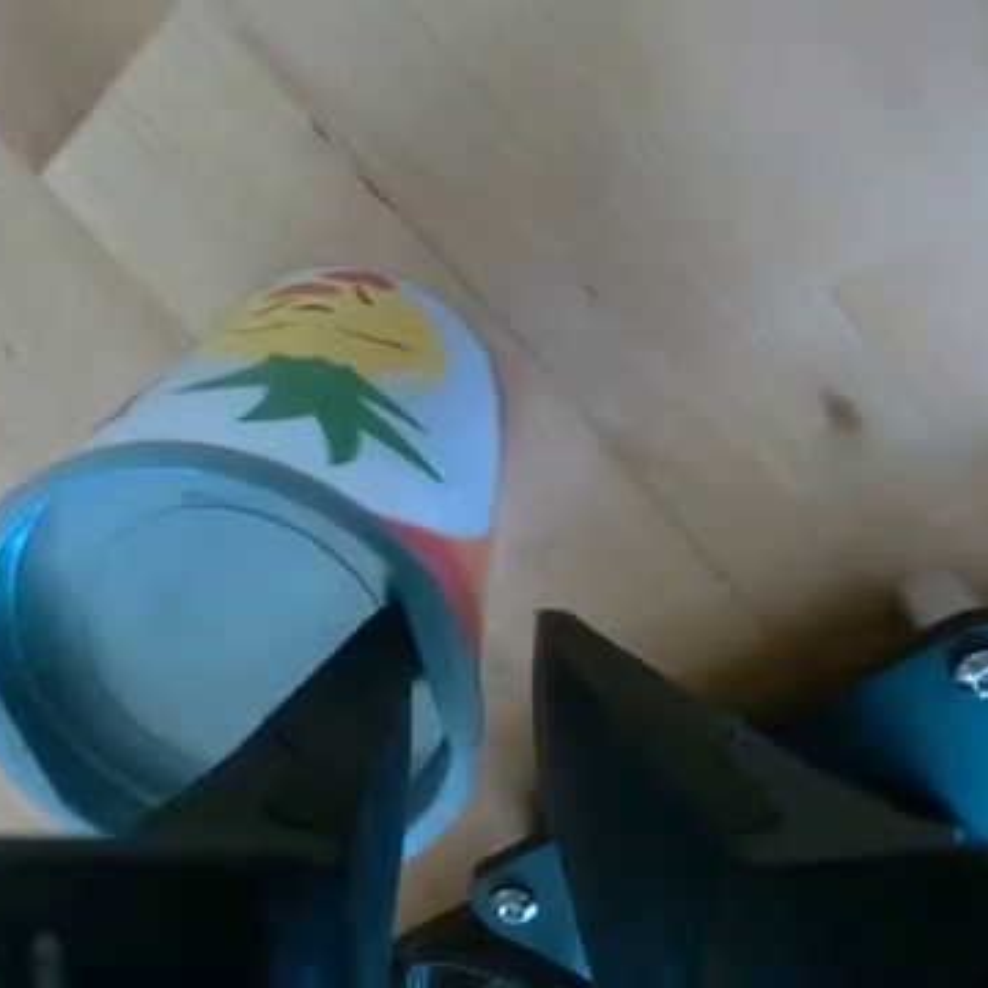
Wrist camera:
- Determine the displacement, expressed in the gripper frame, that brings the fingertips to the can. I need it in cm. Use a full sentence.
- Measured from the fingertips in the gripper frame, the can lies 2.4 cm to the left, 2.2 cm up and 0.8 cm back.
